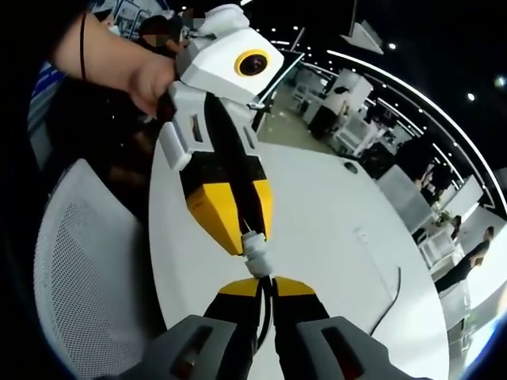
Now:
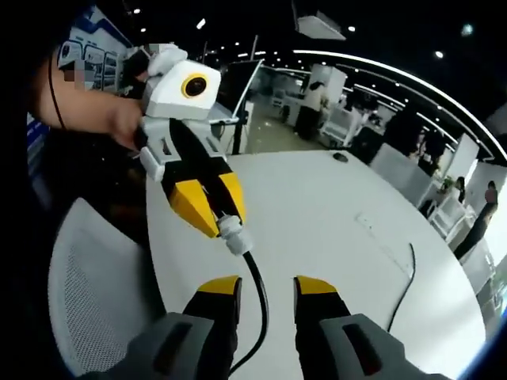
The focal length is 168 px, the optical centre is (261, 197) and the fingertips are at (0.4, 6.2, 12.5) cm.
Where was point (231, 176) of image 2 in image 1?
[265, 183]
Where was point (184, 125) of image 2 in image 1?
[222, 105]
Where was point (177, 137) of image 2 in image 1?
[211, 119]
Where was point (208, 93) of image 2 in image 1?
[264, 77]
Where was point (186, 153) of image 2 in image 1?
[220, 145]
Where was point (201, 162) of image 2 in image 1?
[235, 160]
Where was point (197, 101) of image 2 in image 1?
[248, 83]
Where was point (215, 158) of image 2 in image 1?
[251, 157]
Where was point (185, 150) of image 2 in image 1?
[220, 140]
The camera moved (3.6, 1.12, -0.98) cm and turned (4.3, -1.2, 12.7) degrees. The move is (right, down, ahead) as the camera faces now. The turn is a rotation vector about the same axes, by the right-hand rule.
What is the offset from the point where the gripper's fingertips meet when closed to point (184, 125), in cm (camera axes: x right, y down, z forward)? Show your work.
Match in image 1: (222, 105)
Lens distortion: too large to triangulate
Estimated depth ≈ 14.9 cm
Right of the camera ≈ -7.9 cm
Down from the camera ≈ -7.4 cm
Offset = (right, down, depth) - fingertips = (-7.9, -7.4, 14.9) - (0.4, 6.2, 12.5) = (-8.3, -13.6, 2.4) cm
Would the fingertips close on that exact spot? no
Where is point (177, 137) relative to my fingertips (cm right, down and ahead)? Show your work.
Match in image 1: (211, 119)
Lens distortion: too large to triangulate
Estimated depth ≈ 15.0 cm
Right of the camera ≈ -8.7 cm
Down from the camera ≈ -6.2 cm
Offset = (right, down, depth) - fingertips = (-8.7, -6.2, 15.0) - (0.4, 6.2, 12.5) = (-9.1, -12.4, 2.5) cm
Would the fingertips close on that exact spot? no
